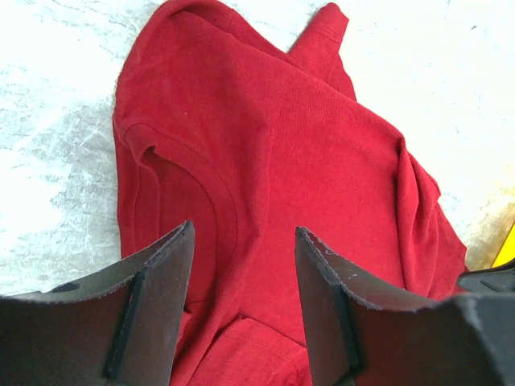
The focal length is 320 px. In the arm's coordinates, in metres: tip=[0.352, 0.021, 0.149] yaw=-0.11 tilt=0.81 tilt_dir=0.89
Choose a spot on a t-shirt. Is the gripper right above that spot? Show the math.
T-shirt: at (245, 138)
Spot straight below the gripper: (172, 184)
Error right in the picture: about 0.059 m
Error up in the picture: about 0.038 m
Picture right, in the arm's axes = (cos(yaw), sin(yaw)) = (cos(-0.11), sin(-0.11)) = (0.994, -0.110)
Picture up, in the arm's axes = (-sin(yaw), cos(yaw)) = (0.110, 0.994)
Move = error right * picture right + error up * picture up = 0.059 * (0.994, -0.110) + 0.038 * (0.110, 0.994) = (0.063, 0.031) m
Target = tip + move = (0.352, 0.021) + (0.063, 0.031) = (0.415, 0.052) m
Length of the move = sqrt(0.063^2 + 0.031^2) = 0.070 m
Lined up (within 0.02 m)? 0.070 >= 0.02, so no
